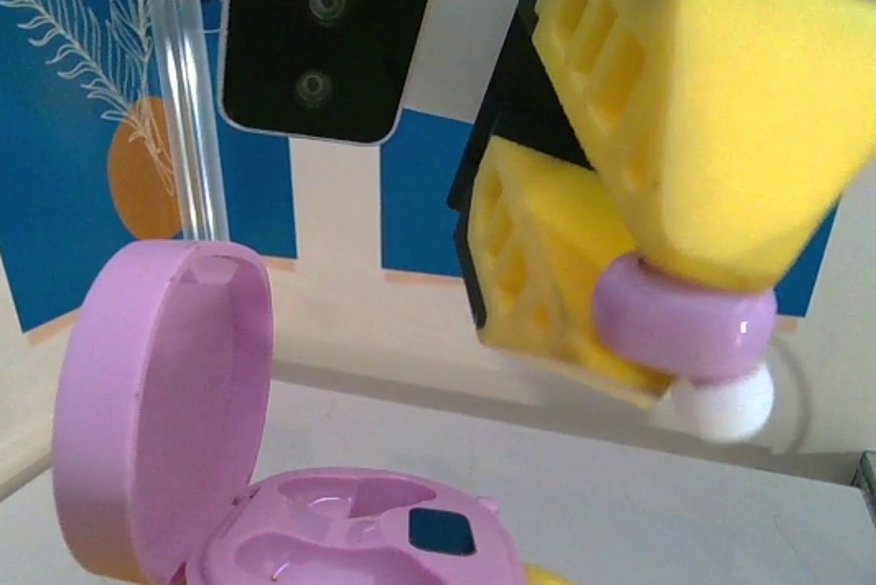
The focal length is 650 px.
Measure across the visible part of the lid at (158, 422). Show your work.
True span ≈ 3.6 cm
Endpoints: (132, 581), (188, 241)
Span in pixels = sqrt((188 - 132)^2 + (581 - 241)^2) = 345 px
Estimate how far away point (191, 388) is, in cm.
9.0
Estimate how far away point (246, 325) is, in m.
0.102
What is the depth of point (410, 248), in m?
0.723
